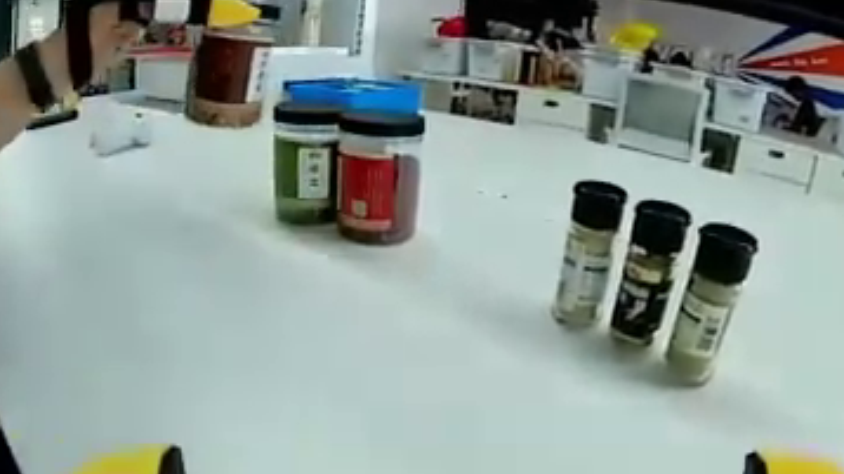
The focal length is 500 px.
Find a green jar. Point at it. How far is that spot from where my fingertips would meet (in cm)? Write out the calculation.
Where the fingertips would meet: pixel (507, 421), depth ≈ 12.8 cm
Green jar: pixel (307, 133), depth ≈ 47.8 cm
Forward = object depth - fingertip depth = 47.8 - 12.8 = 35.0 cm
Right of the fingertips ≈ -17.0 cm
Down from the fingertips ≈ -14.1 cm
Straight-line distance = √(forward² + right² + down²) = √(35.0² + (-17.0)² + (-14.1)²) = 41.4 cm
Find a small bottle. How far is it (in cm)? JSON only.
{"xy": [595, 199], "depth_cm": 34.1}
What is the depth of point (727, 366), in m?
0.329
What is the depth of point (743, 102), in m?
2.061
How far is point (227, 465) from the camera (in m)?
0.208
